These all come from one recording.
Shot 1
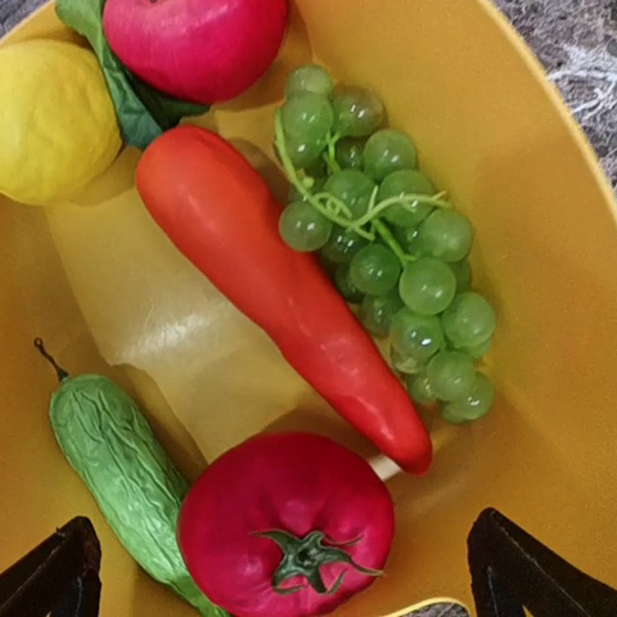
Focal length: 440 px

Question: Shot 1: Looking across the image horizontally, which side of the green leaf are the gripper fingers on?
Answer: Right

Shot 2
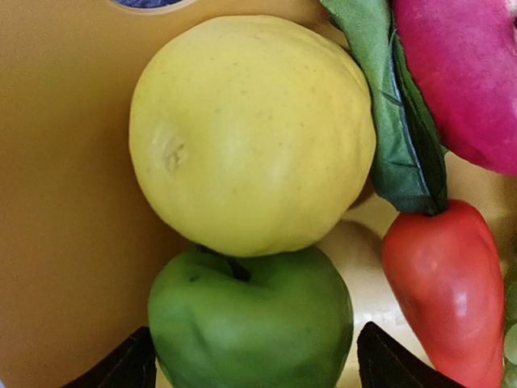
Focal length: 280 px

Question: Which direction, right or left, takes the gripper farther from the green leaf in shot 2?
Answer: Left

